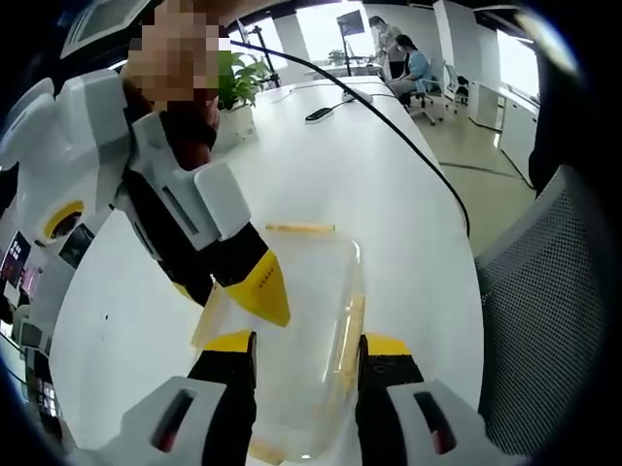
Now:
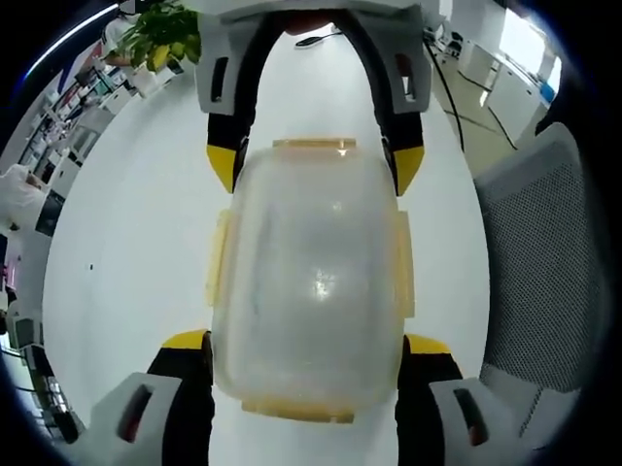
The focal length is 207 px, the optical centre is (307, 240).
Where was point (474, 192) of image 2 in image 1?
[474, 273]
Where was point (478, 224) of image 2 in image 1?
[475, 314]
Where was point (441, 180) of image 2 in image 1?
[435, 270]
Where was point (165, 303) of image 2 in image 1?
[166, 369]
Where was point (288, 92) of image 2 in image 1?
[290, 180]
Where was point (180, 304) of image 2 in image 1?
[178, 374]
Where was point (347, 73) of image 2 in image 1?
[349, 152]
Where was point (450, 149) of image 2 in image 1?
[450, 229]
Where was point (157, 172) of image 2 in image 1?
hidden
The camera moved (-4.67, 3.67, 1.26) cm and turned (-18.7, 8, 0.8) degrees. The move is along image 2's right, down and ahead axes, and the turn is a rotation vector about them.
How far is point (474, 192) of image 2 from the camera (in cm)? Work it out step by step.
Match in image 1: (474, 273)
Lens distortion: too large to triangulate
Estimated depth ≈ 19.2 cm
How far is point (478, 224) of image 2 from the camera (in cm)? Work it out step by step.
Match in image 1: (475, 314)
Lens distortion: too large to triangulate
Estimated depth ≈ 17.8 cm
